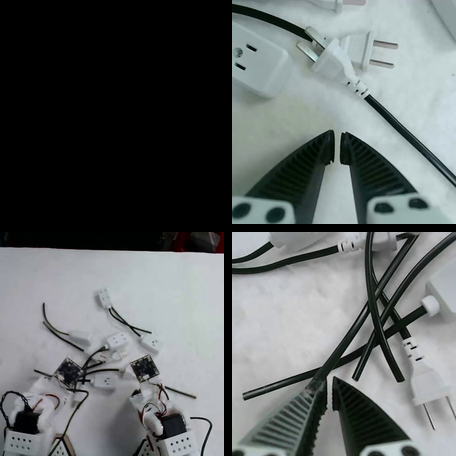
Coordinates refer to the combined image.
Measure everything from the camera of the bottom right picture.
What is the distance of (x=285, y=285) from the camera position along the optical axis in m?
0.16

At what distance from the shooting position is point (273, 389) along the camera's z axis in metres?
0.14

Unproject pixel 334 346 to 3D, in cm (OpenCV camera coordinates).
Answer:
(-0.6, 0.2, 14.6)

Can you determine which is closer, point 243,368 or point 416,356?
point 416,356

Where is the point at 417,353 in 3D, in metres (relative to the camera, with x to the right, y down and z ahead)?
(0.045, 0.006, 0.129)

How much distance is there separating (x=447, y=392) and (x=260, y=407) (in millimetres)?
126

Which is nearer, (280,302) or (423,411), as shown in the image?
(423,411)

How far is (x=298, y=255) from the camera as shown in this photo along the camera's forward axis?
0.540ft

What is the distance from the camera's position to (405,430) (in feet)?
0.42

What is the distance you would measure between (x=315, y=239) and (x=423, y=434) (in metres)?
0.15

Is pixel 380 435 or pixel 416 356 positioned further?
pixel 416 356

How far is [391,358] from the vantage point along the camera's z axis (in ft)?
0.41

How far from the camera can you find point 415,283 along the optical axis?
0.14 metres

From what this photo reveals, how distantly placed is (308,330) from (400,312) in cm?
6.5

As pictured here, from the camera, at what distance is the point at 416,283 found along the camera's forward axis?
0.14 meters

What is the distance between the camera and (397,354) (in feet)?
0.44

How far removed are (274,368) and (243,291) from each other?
2.86 inches
